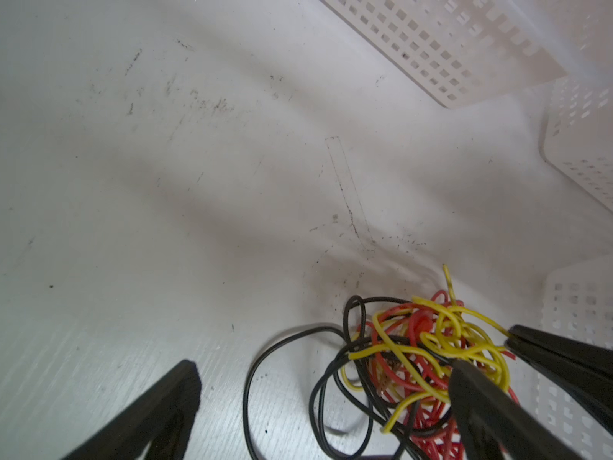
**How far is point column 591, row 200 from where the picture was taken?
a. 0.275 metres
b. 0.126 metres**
a.

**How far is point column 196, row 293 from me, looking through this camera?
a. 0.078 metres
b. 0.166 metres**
b.

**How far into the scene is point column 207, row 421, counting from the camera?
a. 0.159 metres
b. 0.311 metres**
a.

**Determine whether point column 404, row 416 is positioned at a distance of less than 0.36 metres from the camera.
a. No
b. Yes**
b.

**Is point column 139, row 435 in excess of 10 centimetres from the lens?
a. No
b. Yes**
a.

